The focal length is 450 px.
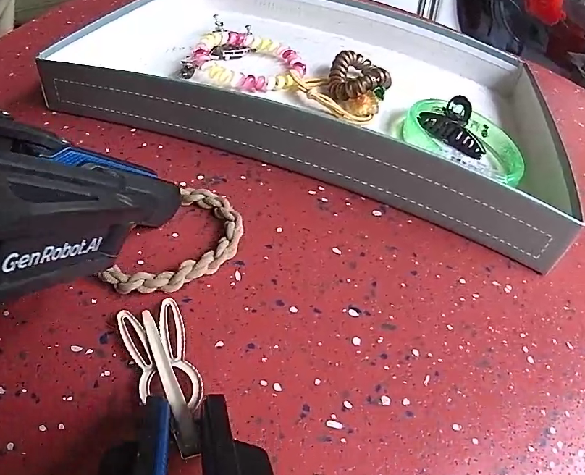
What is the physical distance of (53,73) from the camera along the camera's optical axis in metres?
0.206

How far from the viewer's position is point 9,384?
0.388 feet

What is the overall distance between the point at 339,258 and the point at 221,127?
8.3cm

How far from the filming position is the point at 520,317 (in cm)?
17.5

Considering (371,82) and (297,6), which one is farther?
(297,6)

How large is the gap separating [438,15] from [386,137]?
118.0 centimetres

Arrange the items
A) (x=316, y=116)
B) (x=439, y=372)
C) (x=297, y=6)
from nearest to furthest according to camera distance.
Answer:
(x=439, y=372)
(x=316, y=116)
(x=297, y=6)

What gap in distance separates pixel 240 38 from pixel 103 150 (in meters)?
0.127

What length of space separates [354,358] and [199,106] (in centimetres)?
13.0

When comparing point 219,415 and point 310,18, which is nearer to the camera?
point 219,415

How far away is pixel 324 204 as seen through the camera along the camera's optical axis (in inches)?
7.84

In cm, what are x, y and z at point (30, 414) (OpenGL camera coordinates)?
(-8.0, -5.5, -11.3)

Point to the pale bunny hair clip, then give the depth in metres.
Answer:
(159, 350), 0.135 metres

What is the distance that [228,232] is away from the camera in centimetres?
17.4

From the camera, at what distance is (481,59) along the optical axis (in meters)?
0.322

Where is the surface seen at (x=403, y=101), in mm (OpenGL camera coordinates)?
(76, 89, -278)

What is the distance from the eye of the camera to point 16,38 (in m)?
0.316

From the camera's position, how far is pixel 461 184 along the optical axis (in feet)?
0.597
